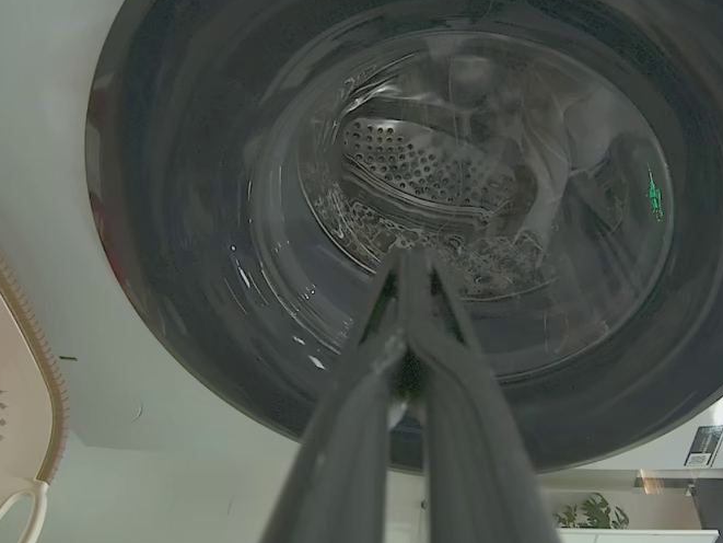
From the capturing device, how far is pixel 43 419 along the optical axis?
1.463 ft

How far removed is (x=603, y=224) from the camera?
0.37 metres

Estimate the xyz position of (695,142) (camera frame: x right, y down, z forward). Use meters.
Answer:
(0.195, -0.075, 0.294)

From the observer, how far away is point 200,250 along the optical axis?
0.40m

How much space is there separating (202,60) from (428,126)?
15.2 cm

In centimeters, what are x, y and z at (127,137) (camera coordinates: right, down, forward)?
(-14.5, -8.4, 34.0)

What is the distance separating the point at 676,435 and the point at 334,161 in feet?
1.33

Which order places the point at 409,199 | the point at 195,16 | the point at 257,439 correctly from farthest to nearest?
1. the point at 257,439
2. the point at 409,199
3. the point at 195,16

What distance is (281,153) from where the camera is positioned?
1.230 feet

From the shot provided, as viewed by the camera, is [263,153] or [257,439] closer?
[263,153]

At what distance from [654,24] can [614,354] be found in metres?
0.24

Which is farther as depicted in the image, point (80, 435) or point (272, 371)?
point (80, 435)

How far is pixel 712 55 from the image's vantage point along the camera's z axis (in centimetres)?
25.7

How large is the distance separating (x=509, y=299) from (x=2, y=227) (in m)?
0.41

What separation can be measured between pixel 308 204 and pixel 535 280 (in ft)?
0.62

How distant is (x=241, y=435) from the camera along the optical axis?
22.76 inches

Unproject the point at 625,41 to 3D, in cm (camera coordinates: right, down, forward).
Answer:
(14.3, -12.5, 27.3)

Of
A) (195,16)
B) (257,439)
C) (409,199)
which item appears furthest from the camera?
(257,439)

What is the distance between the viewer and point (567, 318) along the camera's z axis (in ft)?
1.37

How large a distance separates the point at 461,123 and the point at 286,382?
0.26 metres

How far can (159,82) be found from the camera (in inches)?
12.62

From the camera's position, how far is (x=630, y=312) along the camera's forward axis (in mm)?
383

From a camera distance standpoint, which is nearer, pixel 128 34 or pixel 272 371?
pixel 128 34
